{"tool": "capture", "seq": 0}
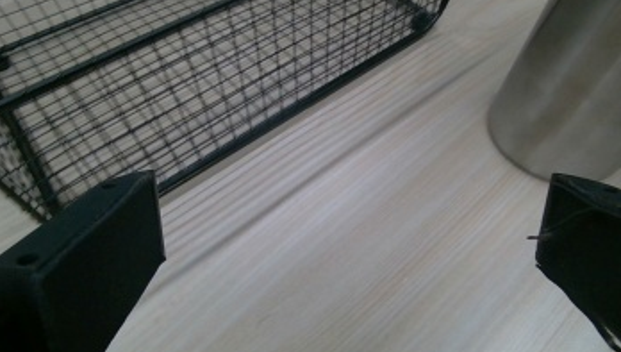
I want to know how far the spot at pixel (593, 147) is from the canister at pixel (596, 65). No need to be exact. 53 millimetres.
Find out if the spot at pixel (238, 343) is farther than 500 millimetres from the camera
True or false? False.
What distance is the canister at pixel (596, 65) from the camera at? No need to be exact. 188 millimetres.
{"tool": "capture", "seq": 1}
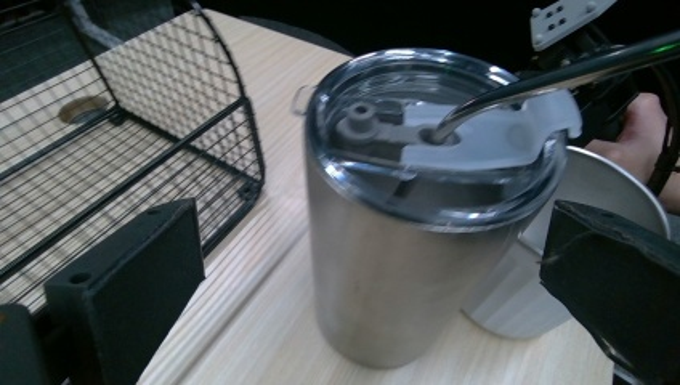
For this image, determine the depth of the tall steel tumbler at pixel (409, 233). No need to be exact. 100 millimetres.
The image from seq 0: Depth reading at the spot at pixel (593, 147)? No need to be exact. 218 millimetres.
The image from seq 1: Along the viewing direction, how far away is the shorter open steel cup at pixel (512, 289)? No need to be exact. 189 millimetres.
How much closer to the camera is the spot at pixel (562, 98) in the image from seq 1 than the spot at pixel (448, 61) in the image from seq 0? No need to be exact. 201 millimetres.
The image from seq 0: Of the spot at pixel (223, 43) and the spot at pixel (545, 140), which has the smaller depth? The spot at pixel (545, 140).
